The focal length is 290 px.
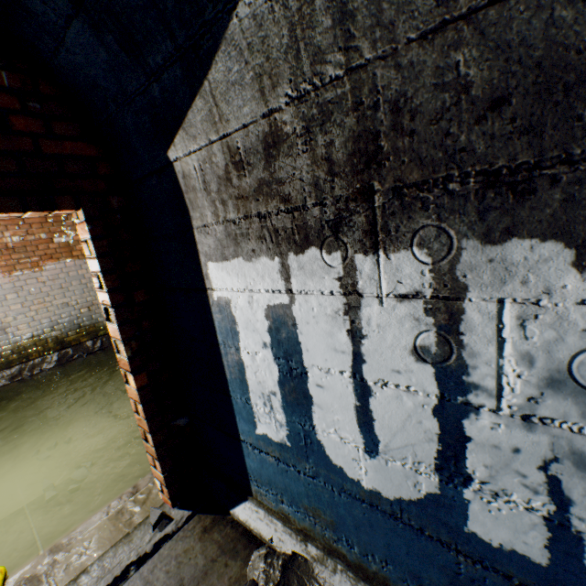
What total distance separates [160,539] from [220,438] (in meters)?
0.71

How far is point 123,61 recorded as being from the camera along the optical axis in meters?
1.30

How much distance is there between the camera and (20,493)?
311cm

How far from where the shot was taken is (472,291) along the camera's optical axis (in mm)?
817

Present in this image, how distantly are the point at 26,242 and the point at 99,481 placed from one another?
14.4 ft

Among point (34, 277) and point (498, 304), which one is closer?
point (498, 304)

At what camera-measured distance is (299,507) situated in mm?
1642

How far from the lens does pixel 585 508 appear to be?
79 cm

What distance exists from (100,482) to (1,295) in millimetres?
3982

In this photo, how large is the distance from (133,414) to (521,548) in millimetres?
4644

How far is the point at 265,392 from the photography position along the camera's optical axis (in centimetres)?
155

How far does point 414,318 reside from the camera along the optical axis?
940 millimetres

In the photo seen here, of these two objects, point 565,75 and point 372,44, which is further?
point 372,44

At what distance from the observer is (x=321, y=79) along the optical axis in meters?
0.90

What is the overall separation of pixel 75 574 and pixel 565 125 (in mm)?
3030

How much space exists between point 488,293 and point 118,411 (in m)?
5.13

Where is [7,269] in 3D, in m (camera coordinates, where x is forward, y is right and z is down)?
(4.90, -4.77, -0.39)

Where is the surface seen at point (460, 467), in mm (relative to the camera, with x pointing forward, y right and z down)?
(980, 559, 584)

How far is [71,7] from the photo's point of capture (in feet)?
3.90

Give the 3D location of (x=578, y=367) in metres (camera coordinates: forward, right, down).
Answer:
(0.72, 0.70, 0.18)

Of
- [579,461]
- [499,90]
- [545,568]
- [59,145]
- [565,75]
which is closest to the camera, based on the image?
[565,75]

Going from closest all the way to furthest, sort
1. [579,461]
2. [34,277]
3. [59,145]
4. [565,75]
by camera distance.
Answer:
[565,75] < [579,461] < [59,145] < [34,277]

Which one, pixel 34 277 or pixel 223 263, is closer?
pixel 223 263
